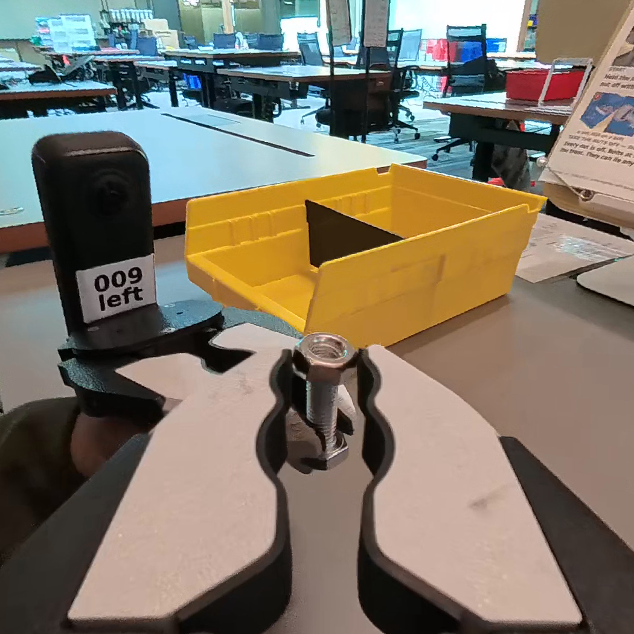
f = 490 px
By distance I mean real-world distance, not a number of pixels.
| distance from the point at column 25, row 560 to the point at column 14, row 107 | 319.0 centimeters. |
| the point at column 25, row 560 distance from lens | 6.7 centimeters. |
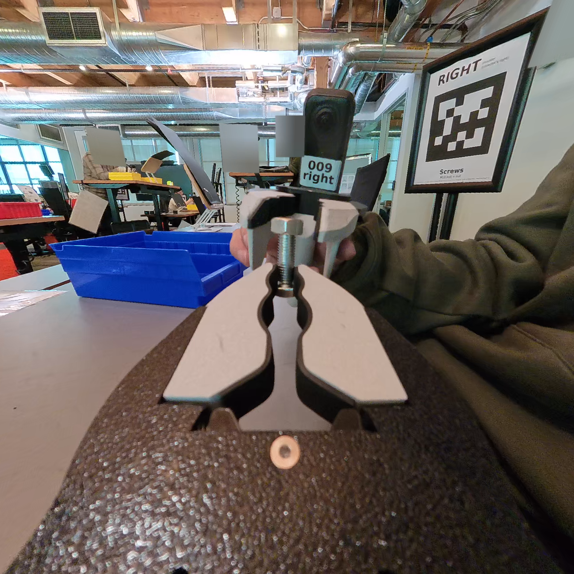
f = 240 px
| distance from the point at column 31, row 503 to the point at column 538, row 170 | 338.3 centimeters. |
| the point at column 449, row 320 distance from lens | 27.1 centimeters. |
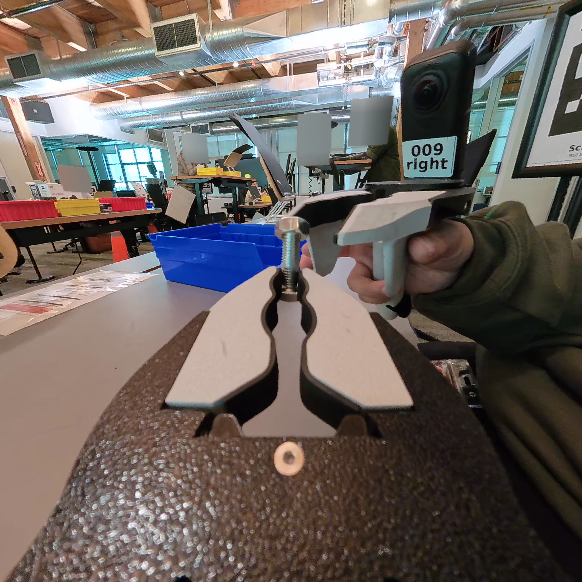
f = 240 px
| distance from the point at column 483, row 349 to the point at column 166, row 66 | 497.4 centimeters. |
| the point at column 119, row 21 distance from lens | 378.7 centimeters. |
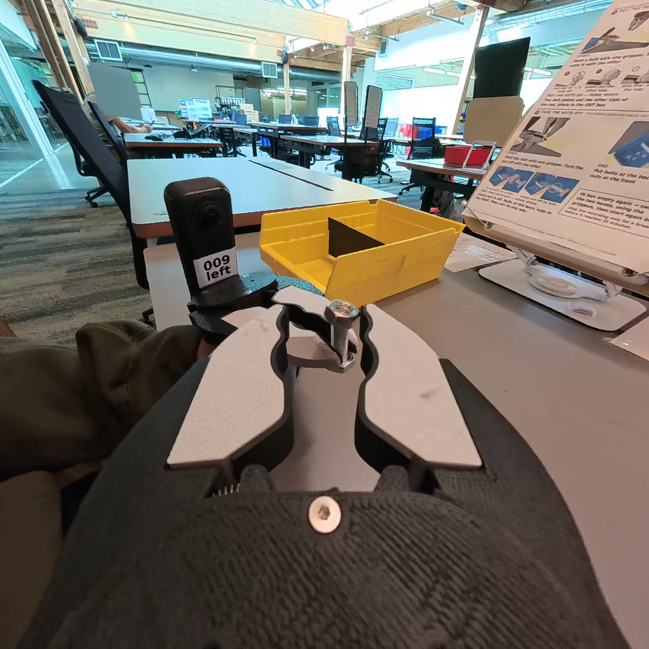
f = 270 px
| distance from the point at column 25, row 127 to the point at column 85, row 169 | 219.5 centimeters. |
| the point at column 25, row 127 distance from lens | 416.6 centimeters. |
